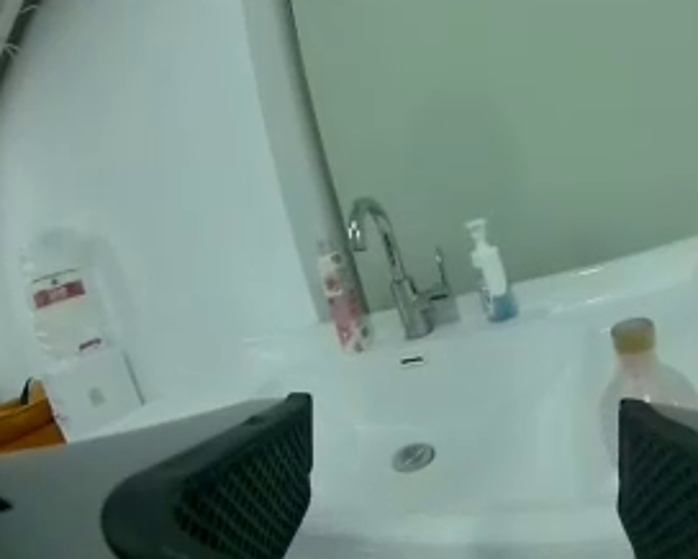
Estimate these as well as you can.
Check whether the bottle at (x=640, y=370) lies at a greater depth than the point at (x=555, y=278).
no
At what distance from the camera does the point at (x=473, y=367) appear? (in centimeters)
57.9
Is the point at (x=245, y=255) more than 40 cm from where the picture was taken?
yes
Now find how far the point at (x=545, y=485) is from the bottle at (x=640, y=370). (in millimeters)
270
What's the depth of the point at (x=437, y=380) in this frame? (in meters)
0.613
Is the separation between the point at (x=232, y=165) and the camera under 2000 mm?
yes
